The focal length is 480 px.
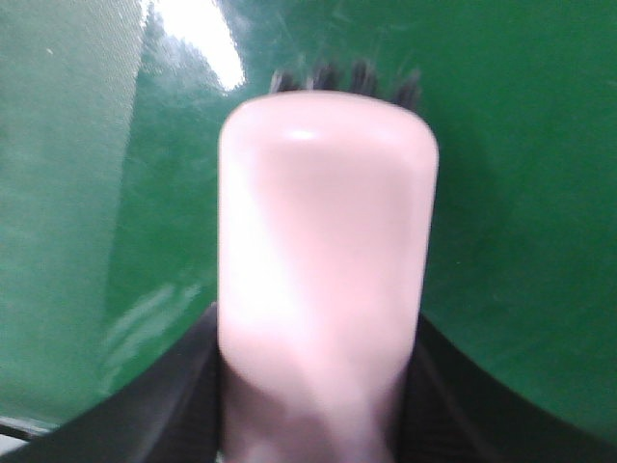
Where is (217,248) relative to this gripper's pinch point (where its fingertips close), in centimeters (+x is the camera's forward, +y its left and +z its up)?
(11.1, 4.5, 1.4)

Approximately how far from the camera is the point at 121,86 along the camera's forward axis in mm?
212

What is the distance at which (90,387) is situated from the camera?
0.263 metres

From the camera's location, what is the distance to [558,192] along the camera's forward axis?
206mm

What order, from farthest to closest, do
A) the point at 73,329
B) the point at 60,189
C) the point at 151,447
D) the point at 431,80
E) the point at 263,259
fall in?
1. the point at 73,329
2. the point at 60,189
3. the point at 431,80
4. the point at 263,259
5. the point at 151,447

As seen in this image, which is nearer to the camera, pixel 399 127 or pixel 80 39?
pixel 399 127

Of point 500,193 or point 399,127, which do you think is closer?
point 399,127

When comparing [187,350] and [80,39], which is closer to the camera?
[187,350]

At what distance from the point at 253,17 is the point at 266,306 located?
14.8cm

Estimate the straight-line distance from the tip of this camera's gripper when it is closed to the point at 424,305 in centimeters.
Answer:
12.2

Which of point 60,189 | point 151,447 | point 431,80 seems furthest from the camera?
point 60,189

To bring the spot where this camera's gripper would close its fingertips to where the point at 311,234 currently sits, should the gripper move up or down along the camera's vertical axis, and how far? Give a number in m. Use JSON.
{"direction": "up", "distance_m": 0.027}

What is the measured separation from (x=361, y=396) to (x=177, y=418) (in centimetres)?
3.6

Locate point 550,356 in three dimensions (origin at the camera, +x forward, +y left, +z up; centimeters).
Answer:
(22.9, -11.5, -6.7)

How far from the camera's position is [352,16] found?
196 mm

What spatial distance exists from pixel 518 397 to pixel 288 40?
165 mm

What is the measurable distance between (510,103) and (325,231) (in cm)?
14.7

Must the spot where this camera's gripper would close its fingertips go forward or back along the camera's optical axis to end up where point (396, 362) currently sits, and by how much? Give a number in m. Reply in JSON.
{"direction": "back", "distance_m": 0.022}

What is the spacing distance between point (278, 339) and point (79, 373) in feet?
0.707

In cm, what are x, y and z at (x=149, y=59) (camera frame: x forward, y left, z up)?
(20.7, 6.9, 6.8)

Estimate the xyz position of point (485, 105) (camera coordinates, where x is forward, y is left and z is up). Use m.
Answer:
(0.199, -0.073, 0.046)

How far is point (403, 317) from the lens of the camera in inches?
3.78

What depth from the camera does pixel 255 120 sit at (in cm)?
8.5

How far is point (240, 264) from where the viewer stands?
0.092 meters

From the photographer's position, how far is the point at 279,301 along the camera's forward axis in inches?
3.52

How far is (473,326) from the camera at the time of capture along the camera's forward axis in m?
0.229

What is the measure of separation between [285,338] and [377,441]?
3.2cm
